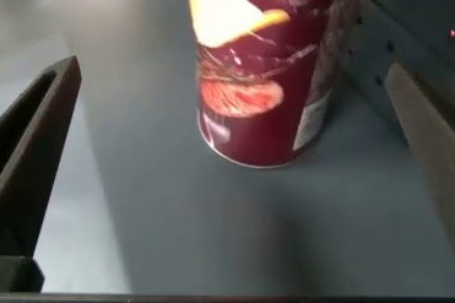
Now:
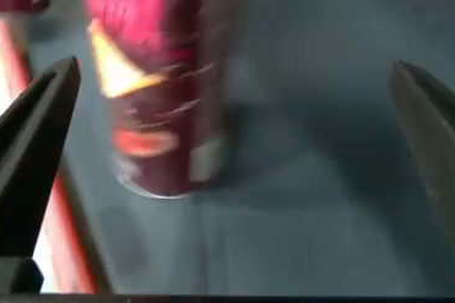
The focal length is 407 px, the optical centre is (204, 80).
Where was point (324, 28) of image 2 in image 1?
hidden
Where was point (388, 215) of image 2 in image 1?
out of view
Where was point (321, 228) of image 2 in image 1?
out of view
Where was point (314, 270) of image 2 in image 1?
out of view
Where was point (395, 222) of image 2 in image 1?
out of view
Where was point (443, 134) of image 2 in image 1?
on the gripper
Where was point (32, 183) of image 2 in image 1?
on the gripper
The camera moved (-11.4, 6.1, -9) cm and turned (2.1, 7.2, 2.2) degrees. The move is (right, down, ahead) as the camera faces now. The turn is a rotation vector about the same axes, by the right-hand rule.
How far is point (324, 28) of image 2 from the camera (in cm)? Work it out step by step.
Same point in image 1: hidden, so can't triangulate
Depth by eye ~ 35.3 cm
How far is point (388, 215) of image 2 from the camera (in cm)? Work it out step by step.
Same point in image 1: out of view, so can't triangulate
Depth by eye ~ 24.2 cm
